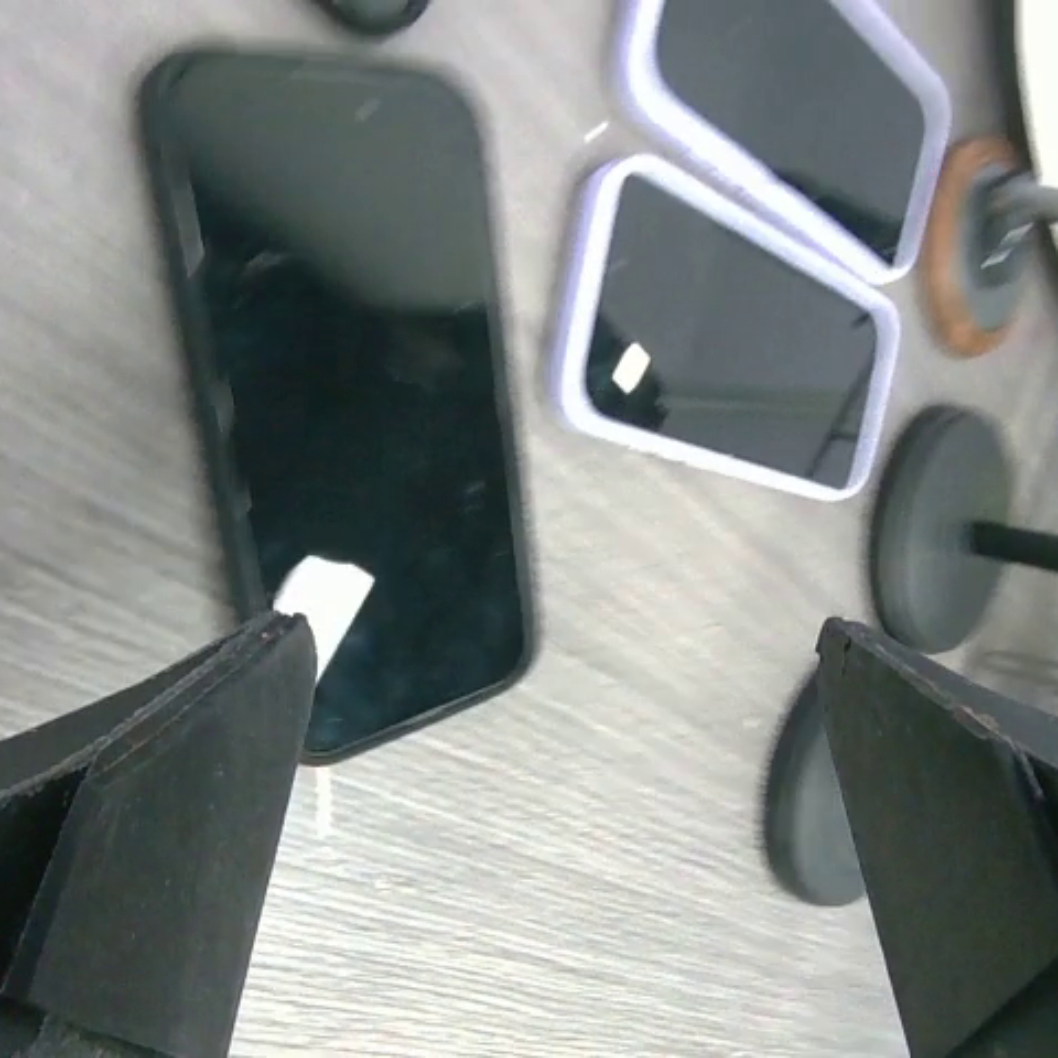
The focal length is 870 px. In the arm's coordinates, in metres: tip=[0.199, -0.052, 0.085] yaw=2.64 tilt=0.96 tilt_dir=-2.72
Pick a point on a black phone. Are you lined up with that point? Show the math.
Black phone: at (353, 375)
Spot straight below the gripper: (362, 572)
Offset right in the picture ≈ -0.001 m
Offset up in the picture ≈ 0.046 m
Picture right, in the arm's axes = (cos(yaw), sin(yaw)) = (cos(2.64), sin(2.64)) = (-0.877, 0.481)
Picture up, in the arm's axes = (-sin(yaw), cos(yaw)) = (-0.481, -0.877)
Move = offset right × picture right + offset up × picture up = -0.001 × (-0.877, 0.481) + 0.046 × (-0.481, -0.877) = (-0.021, -0.041) m
New position = tip + move = (0.199, -0.052) + (-0.021, -0.041) = (0.178, -0.093) m
Length of the move = √((-0.021)² + (-0.041)²) = 0.046 m
Lined up (within 0.02 m)? 0.046 ≥ 0.02, so no
